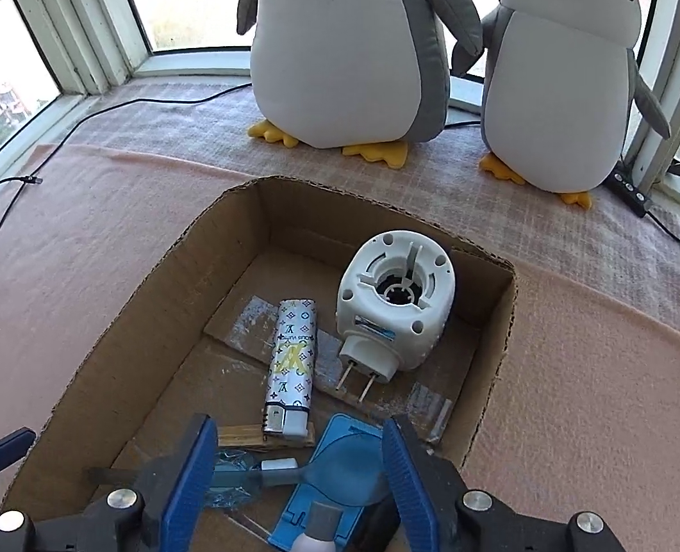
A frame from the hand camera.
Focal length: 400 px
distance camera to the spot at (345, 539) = 6.2 inches
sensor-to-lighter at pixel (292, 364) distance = 7.8 inches
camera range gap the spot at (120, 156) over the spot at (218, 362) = 5.7 inches
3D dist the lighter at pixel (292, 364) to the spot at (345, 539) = 3.7 inches
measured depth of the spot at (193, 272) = 8.4 inches
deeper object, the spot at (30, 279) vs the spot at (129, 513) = the spot at (30, 279)
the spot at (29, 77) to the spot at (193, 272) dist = 20.6 inches
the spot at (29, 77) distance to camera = 15.9 inches
